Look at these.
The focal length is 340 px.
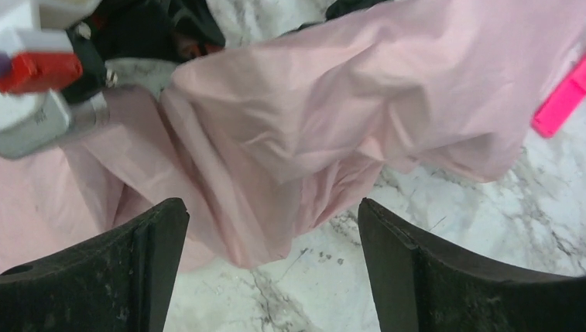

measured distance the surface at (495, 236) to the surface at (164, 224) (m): 0.323
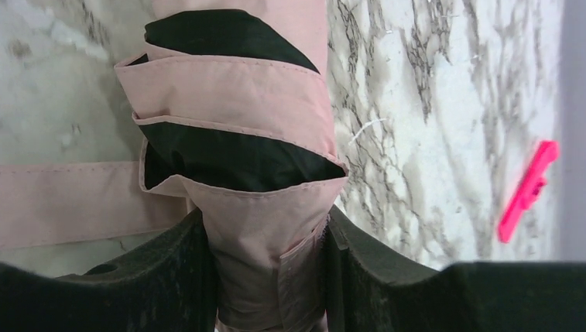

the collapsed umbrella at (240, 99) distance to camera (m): 0.094
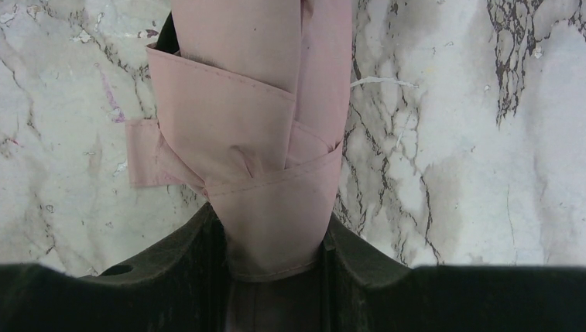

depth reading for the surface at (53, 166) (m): 0.147
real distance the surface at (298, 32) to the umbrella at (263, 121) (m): 0.024
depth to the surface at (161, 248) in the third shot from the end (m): 0.117
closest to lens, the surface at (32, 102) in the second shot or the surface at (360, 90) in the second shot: surface at (32, 102) in the second shot
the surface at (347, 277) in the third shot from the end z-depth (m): 0.315
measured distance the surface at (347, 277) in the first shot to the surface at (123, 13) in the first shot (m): 0.272
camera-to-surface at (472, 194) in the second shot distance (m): 0.329
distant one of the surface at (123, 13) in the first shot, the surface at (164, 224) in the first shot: surface at (123, 13) in the first shot
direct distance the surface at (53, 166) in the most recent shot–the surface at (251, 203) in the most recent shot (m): 0.109
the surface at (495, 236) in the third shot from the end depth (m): 0.328
